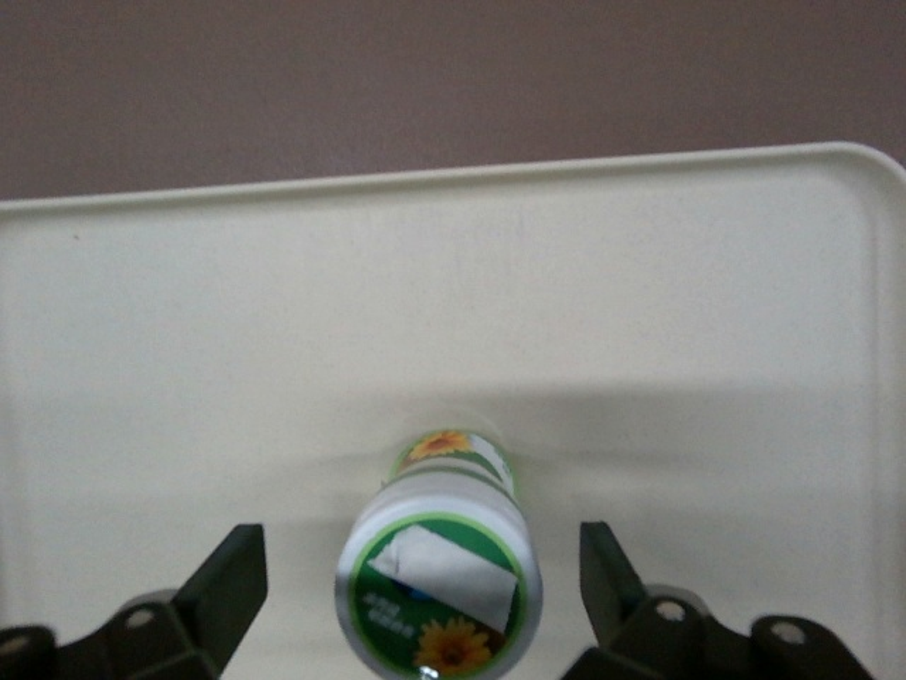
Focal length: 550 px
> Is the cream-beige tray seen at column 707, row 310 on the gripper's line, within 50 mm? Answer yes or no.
No
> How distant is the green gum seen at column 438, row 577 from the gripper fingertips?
That's about 17 mm.
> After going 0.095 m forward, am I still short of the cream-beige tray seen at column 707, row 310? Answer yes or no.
No
